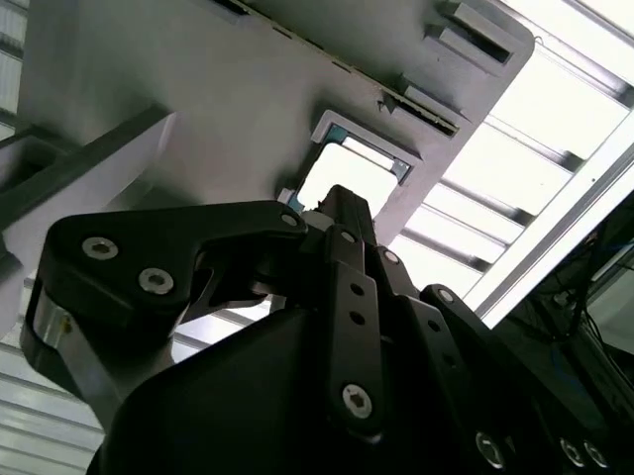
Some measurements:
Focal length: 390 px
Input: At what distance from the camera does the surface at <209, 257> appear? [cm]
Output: Close to 9.8 cm.
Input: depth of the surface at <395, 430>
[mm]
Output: Depth: 71 mm.
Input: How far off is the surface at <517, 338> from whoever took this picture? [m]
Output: 1.387 m or so.
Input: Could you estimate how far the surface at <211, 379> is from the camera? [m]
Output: It's about 0.065 m away.
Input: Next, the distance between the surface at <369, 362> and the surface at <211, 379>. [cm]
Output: Roughly 2.9 cm.
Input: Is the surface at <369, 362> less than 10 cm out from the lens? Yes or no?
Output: Yes
